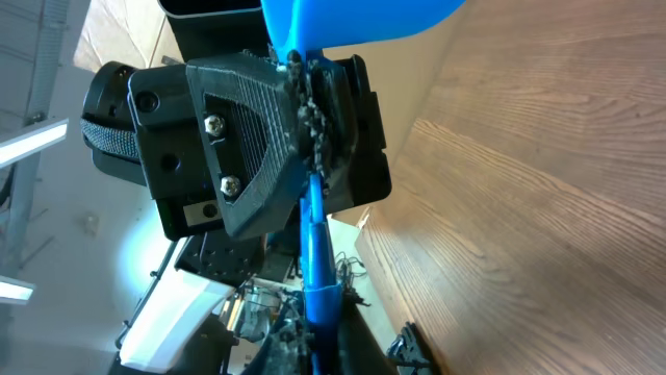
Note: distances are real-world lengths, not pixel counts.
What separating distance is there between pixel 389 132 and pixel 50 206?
4093 millimetres

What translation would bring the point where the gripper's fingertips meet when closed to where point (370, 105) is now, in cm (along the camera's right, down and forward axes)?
(1.8, -7.0, 5.2)

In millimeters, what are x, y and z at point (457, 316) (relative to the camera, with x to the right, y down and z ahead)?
(218, 223, 577)

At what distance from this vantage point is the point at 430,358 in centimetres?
60.1

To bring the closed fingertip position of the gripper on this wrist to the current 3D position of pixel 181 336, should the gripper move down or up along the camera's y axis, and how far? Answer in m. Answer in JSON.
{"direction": "down", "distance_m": 0.112}

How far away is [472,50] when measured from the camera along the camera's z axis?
31.16 inches

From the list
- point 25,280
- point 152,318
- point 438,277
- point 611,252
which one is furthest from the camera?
point 25,280

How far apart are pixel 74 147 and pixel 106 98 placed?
163.95 inches

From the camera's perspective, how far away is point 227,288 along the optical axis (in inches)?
10.89

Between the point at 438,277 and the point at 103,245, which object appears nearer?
the point at 438,277

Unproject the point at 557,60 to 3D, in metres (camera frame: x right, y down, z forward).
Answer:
(0.377, -0.207, 0.555)

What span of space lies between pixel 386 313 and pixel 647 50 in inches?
25.22

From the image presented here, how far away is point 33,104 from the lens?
10.274 feet

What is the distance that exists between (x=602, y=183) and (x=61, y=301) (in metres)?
4.987

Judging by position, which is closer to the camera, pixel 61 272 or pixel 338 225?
pixel 338 225

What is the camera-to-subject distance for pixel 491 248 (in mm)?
555

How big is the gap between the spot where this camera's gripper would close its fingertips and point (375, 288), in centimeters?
79.8

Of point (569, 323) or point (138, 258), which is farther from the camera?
point (138, 258)

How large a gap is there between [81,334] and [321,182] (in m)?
5.173

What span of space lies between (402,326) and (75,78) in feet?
12.751

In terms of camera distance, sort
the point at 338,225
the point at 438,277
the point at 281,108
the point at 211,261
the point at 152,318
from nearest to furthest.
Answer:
the point at 281,108 < the point at 211,261 < the point at 152,318 < the point at 438,277 < the point at 338,225

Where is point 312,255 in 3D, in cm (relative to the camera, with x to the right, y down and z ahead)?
(-0.4, 1.6, 7.7)

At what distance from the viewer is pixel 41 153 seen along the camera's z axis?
3419 millimetres

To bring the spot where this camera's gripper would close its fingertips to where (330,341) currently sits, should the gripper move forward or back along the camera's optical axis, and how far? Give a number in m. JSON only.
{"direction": "back", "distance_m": 0.022}

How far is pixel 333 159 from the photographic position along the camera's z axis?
0.237 ft

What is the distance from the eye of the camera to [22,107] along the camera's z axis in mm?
3063

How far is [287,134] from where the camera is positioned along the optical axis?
0.071m
